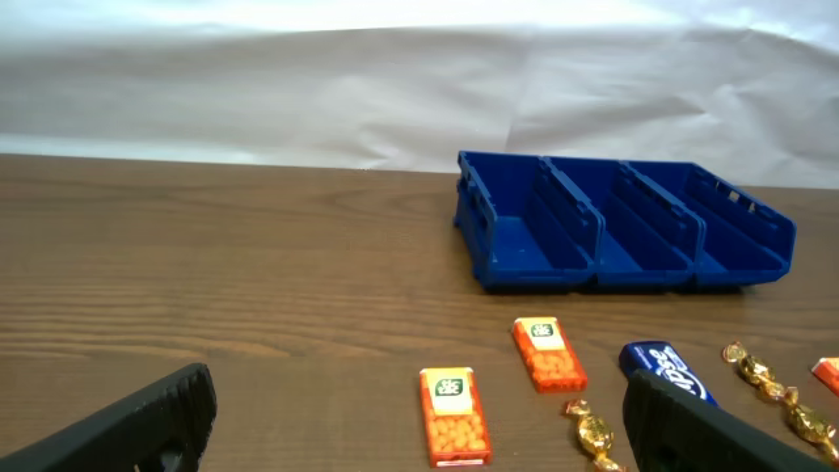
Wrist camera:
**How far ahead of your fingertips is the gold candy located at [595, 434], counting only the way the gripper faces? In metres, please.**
About 0.118 m.

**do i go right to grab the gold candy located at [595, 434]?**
Yes.

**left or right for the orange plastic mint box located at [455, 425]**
Right.

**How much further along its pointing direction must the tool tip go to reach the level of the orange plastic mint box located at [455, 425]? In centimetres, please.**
About 11.5 cm.

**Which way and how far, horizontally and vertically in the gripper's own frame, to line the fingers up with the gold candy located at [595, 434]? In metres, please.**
0.109 m to the right, 0.154 m down.

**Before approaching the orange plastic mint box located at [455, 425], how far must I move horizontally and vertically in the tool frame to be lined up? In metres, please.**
0.021 m to the right, 0.149 m down.

